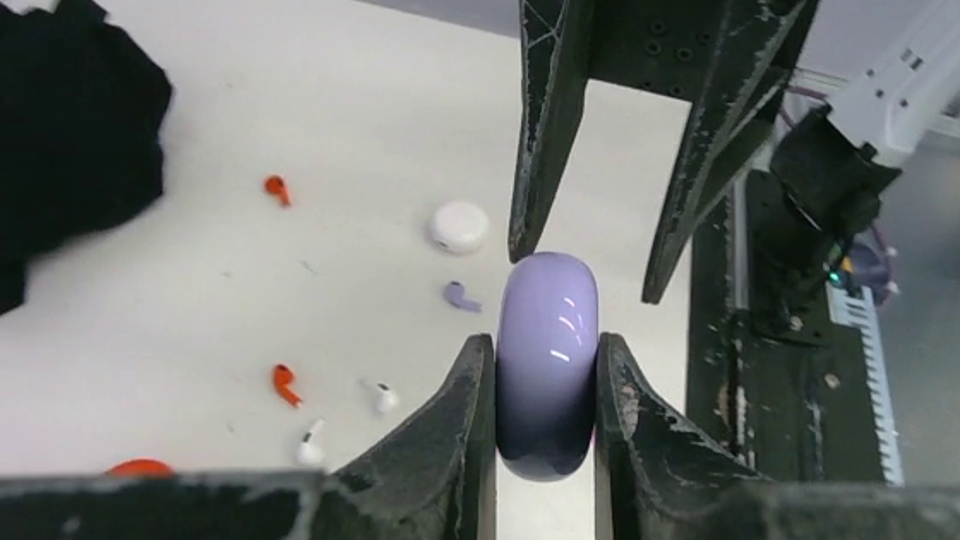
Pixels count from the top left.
Input: how long the lavender charging case is in mm?
Output: 45 mm
